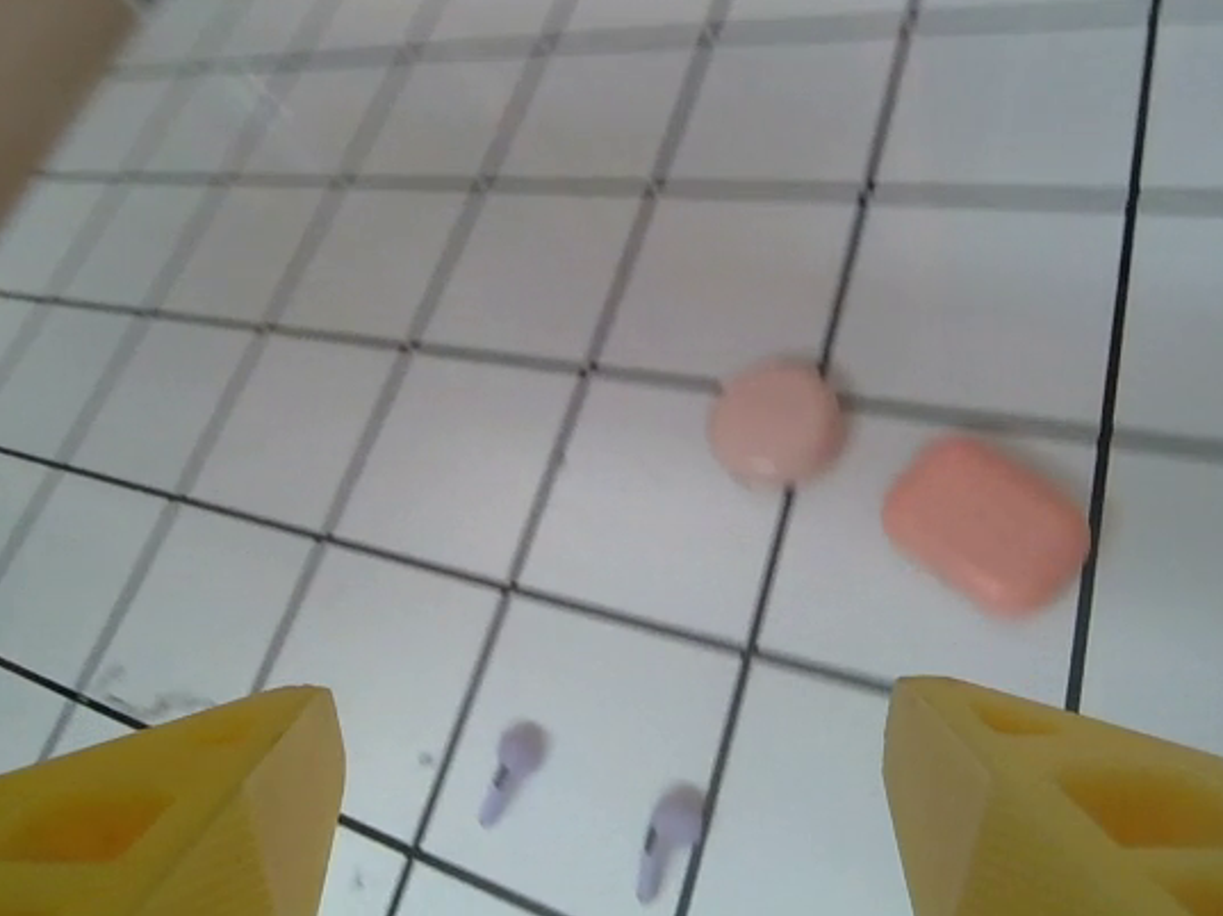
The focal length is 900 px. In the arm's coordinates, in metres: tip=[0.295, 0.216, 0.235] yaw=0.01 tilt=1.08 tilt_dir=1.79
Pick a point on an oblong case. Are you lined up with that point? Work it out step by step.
Oblong case: at (982, 518)
Where the gripper would land if lowered vertically: (875, 887)
Error right in the picture ~ 0.054 m
Error up in the picture ~ 0.100 m
Picture right, in the arm's axes = (cos(yaw), sin(yaw)) = (cos(0.01), sin(0.01)) = (1.000, 0.010)
Picture up, in the arm's axes = (-sin(yaw), cos(yaw)) = (-0.010, 1.000)
Move = error right * picture right + error up * picture up = 0.054 * (1.000, 0.010) + 0.100 * (-0.010, 1.000) = (0.053, 0.101) m
Goal = tip + move = (0.295, 0.216) + (0.053, 0.101) = (0.348, 0.317) m
Distance to move = sqrt(0.053**2 + 0.101**2) = 0.114 m
Lined up (within 0.02 m)? 0.114 >= 0.02, so no
